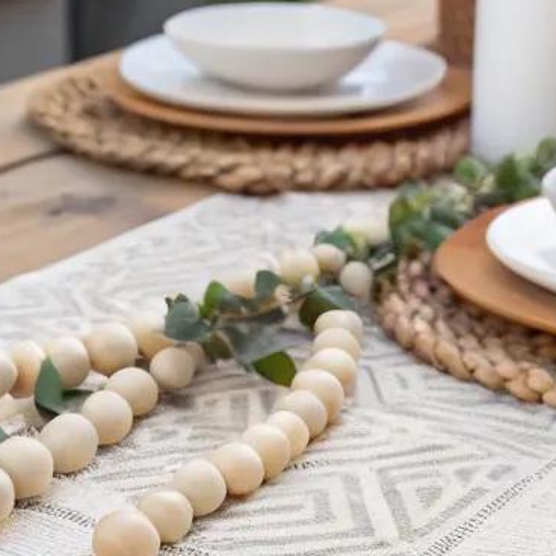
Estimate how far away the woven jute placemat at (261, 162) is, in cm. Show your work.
Endpoints: (28, 109), (461, 162)
Physical span: about 31.5 cm
Span in the image = sqrt((461 - 28)^2 + (162 - 109)^2) = 436 px
Focal length: about 2000 px
Distance from the camera = focal length * physical span / span in the image = 2000 * 31.5 / 436 = 144.5 cm
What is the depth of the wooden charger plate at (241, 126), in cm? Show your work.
Endpoints: (114, 103), (468, 106)
Physical span: about 26.3 cm
Span in the image = sqrt((468 - 114)^2 + (106 - 103)^2) = 354 px
Distance from the camera = focal length * physical span / span in the image = 2000 * 26.3 / 354 = 148.6 cm
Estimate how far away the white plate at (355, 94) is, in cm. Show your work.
Endpoints: (118, 74), (446, 78)
Physical span: about 25.3 cm
Span in the image = sqrt((446 - 118)^2 + (78 - 74)^2) = 328 px
Distance from the camera = focal length * physical span / span in the image = 2000 * 25.3 / 328 = 154.3 cm
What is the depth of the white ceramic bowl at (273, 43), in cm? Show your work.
Endpoints: (164, 36), (384, 36)
Physical span: about 16.8 cm
Span in the image = 384 - 164 = 220 px
Distance from the camera = focal length * physical span / span in the image = 2000 * 16.8 / 220 = 152.7 cm
